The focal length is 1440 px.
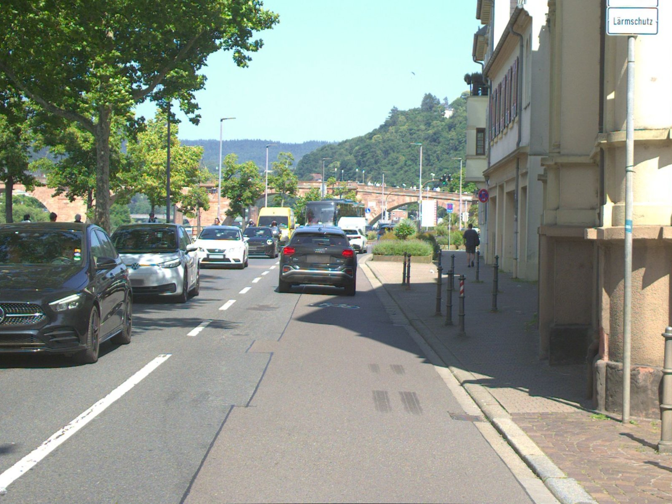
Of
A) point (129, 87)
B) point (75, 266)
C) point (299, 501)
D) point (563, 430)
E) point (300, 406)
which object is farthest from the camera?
point (129, 87)

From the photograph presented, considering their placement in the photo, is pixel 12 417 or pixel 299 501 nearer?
pixel 299 501

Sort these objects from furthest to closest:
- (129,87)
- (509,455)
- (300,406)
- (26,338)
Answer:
1. (129,87)
2. (26,338)
3. (300,406)
4. (509,455)

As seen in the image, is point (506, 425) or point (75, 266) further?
point (75, 266)

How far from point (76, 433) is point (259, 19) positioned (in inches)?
1352

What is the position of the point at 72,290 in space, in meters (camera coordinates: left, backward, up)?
(2.83, -15.47, -0.41)

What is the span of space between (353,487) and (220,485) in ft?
2.66

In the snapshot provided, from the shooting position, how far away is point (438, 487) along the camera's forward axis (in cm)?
877

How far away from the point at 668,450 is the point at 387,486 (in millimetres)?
2869

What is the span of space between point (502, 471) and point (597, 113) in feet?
24.9

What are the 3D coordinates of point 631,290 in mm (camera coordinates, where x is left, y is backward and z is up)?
(-2490, -12122, -326)

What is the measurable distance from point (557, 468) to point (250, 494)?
2262 mm

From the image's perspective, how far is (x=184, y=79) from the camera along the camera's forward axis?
46968mm

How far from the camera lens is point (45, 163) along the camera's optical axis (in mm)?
69243

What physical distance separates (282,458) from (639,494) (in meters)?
2.49

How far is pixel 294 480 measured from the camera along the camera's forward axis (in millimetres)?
8942

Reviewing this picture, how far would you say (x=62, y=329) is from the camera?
15.3 m

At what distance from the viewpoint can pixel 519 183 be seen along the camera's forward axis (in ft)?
163

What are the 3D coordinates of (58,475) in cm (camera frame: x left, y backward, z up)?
(172, -891, -137)

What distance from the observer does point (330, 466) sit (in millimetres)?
9592

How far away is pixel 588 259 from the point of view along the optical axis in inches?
641

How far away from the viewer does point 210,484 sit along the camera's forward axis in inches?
345
